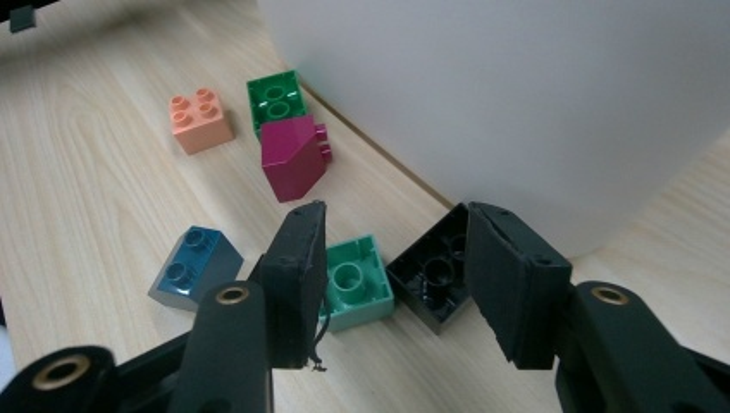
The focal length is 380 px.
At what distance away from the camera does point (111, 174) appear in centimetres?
23.4

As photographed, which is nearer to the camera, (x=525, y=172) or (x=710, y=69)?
(x=710, y=69)

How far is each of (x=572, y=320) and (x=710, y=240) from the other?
164 mm

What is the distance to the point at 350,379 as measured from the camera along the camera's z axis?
156 millimetres

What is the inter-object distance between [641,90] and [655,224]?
130 millimetres

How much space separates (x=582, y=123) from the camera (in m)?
0.099

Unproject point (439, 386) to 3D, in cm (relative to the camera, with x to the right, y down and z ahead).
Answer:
(3.1, 7.3, 15.1)

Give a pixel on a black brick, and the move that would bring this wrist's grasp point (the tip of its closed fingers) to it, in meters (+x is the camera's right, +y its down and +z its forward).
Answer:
[431, 276], offset (0.019, 0.023, 0.045)

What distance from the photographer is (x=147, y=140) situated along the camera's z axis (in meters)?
0.249

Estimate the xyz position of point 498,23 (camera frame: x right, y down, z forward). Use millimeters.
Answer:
(36, -49, 99)

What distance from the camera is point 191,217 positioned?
0.689ft

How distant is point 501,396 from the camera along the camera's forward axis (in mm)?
147

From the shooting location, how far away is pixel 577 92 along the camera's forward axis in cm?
9.4

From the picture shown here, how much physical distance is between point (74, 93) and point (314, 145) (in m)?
0.222

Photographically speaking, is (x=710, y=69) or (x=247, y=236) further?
(x=247, y=236)

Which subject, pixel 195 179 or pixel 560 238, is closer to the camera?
pixel 560 238

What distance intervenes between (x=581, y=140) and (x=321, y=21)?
0.420 ft

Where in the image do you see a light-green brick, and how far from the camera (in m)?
[355, 283], 0.167 m

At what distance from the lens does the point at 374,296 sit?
16.3 centimetres
